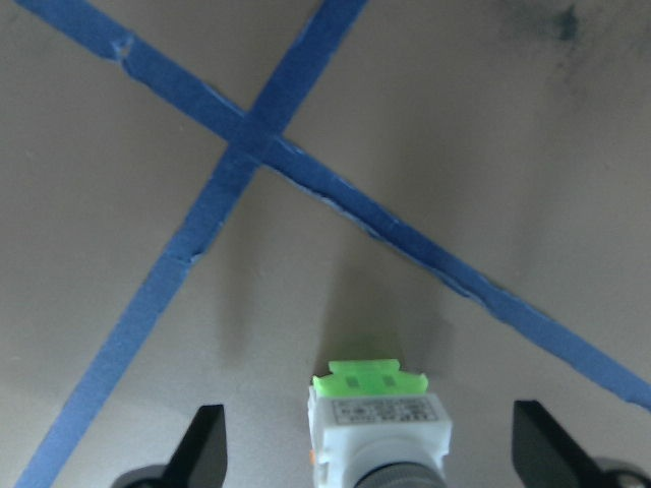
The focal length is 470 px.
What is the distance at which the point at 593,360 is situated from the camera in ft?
0.57

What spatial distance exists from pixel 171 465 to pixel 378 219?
0.285 ft

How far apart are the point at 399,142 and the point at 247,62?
4.9 cm

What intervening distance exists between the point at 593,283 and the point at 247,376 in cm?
12.3

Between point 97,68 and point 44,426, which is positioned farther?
point 44,426

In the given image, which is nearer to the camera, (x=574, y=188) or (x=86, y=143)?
(x=86, y=143)

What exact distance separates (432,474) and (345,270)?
62 mm

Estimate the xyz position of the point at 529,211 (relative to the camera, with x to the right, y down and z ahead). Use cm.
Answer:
(6.4, -0.9, 15.2)

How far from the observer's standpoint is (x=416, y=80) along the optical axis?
135mm

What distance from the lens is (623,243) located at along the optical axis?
0.528ft

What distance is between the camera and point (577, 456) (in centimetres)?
11.2

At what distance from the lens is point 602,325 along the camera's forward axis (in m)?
0.17

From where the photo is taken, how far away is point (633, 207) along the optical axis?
0.517 ft

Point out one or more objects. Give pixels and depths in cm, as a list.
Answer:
- button (377,411): 13.2 cm

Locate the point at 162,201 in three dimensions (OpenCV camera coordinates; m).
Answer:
(-0.048, -0.011, 0.134)

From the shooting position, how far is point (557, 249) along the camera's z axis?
6.22 inches

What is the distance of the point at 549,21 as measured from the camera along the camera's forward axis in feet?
0.45

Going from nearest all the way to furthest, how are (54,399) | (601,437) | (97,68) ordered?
(97,68)
(54,399)
(601,437)
